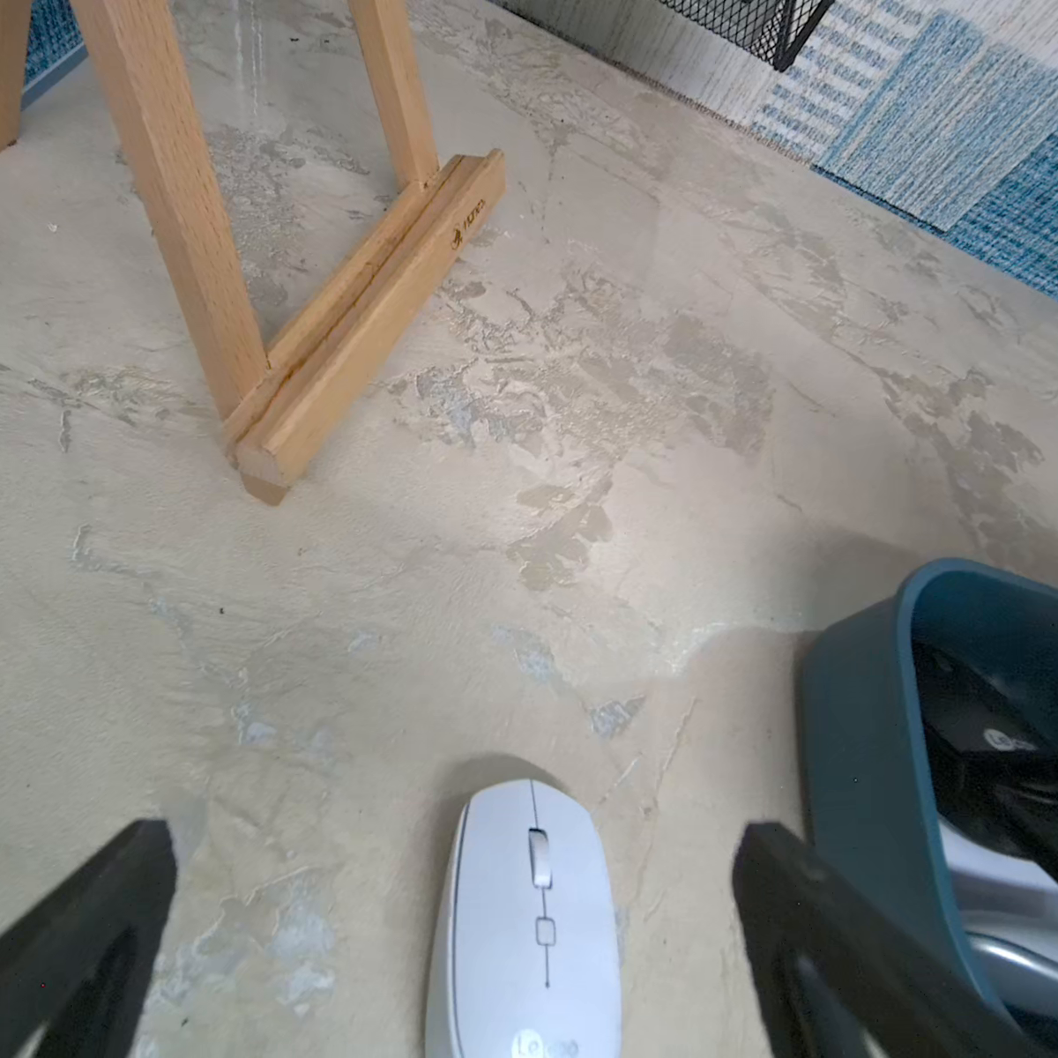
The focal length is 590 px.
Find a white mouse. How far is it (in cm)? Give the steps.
Location: (527, 938)
Edge pixels: (438, 919), (614, 919)
Span in the image = 614 − 438 = 176 px
True span ≈ 5.6 cm
Depth = focal length × true span / span in the image = 590 × 5.6 / 176 = 18.8 cm
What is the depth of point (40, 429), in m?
0.229
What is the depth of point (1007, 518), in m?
0.355
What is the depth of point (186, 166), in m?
0.163
